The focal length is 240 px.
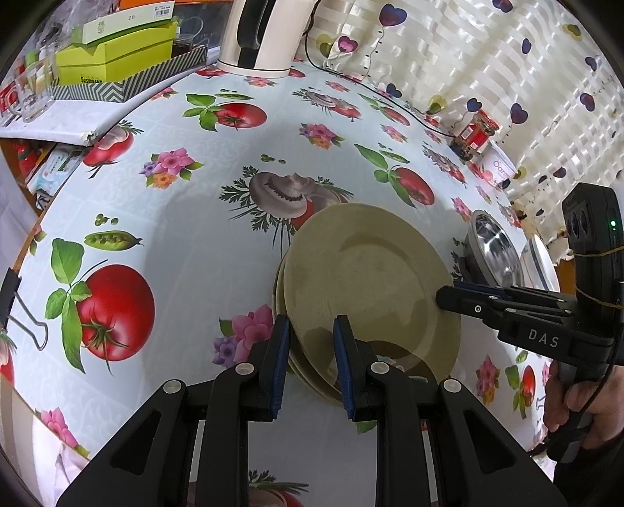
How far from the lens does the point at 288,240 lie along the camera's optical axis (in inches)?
7.28

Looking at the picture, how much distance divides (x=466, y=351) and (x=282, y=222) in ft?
0.715

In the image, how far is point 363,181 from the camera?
0.828 ft

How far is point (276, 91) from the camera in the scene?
304 millimetres

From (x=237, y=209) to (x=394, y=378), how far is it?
0.537 ft

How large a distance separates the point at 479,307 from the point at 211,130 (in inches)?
11.67

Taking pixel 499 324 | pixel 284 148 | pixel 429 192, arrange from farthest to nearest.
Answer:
pixel 429 192 → pixel 284 148 → pixel 499 324

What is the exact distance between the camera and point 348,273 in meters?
0.161

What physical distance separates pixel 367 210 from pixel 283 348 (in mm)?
129

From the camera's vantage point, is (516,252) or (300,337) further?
(516,252)

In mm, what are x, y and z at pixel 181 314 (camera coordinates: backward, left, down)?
(-135, 82, 33)

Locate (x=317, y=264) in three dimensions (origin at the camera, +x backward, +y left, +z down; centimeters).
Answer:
(-15.0, -0.5, 0.2)

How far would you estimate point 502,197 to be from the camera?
18.37 inches

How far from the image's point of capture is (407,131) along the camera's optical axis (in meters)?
0.395

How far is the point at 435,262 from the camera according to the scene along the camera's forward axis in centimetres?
18.9

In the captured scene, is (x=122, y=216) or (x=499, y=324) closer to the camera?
(x=499, y=324)

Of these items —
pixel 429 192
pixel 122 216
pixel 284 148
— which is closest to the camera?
pixel 122 216

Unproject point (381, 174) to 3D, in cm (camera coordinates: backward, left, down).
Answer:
(-27.4, -8.8, -10.9)

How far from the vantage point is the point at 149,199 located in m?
0.160

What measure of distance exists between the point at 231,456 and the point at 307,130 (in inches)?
12.22

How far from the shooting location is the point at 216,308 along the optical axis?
145 mm

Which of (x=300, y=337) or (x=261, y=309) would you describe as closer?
(x=300, y=337)

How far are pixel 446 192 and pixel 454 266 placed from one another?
0.490 ft
